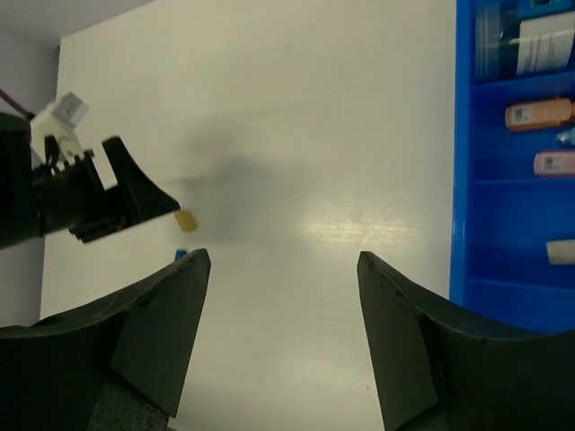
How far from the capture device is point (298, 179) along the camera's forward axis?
44.5 cm

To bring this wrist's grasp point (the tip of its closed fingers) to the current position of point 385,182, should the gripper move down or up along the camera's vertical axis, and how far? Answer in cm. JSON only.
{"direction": "up", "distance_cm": 5.3}

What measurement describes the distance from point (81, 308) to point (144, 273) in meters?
0.530

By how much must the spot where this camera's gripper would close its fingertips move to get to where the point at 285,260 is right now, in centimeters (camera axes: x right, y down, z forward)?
(-0.7, 4.1, 29.7)

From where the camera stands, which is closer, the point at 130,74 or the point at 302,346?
the point at 302,346

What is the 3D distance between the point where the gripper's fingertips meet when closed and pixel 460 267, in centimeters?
18.5

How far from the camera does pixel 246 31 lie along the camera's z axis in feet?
1.653

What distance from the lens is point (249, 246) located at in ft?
1.557

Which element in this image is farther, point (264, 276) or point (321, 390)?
point (264, 276)

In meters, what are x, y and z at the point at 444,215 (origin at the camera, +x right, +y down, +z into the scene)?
(0.152, 0.003, 0.360)

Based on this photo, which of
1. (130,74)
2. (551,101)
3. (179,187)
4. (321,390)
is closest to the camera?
(551,101)

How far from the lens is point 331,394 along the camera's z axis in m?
0.406

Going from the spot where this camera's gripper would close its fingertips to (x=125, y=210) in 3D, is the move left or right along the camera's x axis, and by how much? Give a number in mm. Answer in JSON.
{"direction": "left", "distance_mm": 183}

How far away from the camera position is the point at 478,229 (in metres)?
0.340

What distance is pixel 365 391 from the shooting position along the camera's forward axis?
0.388 m

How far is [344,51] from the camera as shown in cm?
42.6

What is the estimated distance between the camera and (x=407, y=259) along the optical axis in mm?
375

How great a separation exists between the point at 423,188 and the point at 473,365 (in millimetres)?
340

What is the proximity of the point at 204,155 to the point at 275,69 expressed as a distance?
0.530 feet

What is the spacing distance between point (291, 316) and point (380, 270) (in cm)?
34.1

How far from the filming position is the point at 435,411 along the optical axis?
0.232ft

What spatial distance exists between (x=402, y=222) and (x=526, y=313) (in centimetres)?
14.1

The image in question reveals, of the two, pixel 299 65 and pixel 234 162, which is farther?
pixel 234 162

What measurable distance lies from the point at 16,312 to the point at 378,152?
80.1cm

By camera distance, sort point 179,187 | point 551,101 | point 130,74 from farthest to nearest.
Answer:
1. point 130,74
2. point 179,187
3. point 551,101

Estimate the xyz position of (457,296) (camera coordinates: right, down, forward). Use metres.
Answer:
(0.127, 0.066, 0.274)

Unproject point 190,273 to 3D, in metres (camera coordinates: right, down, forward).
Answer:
(-0.037, 0.021, 0.124)
